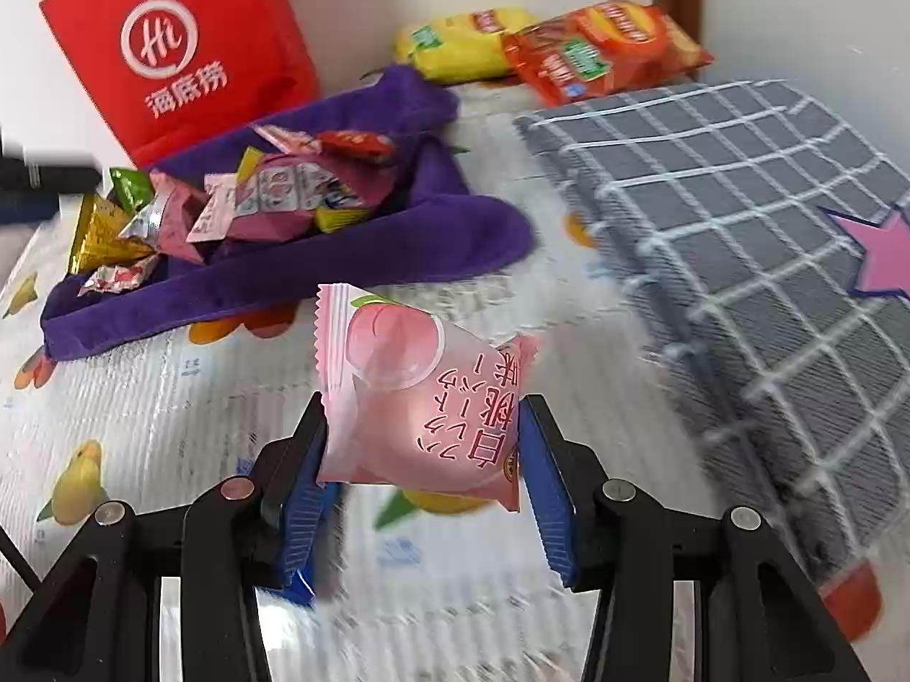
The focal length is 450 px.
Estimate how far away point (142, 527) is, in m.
0.064
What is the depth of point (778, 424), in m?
0.121
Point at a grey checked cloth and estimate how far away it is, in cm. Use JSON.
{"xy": [762, 374], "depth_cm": 13.4}
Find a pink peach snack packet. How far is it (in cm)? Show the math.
Position in the image: (421, 400)
Opposite edges: (320, 380), (516, 411)
Span in pixels = sqrt((516 - 320)^2 + (411 - 380)^2) = 198 px
Actual span: about 5.0 cm
Distance from the camera = focal length * actual span / span in pixels = 450 * 5.0 / 198 = 11.4 cm
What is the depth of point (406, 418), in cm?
10.3
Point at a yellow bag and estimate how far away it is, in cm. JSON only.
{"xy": [453, 49], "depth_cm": 38.8}
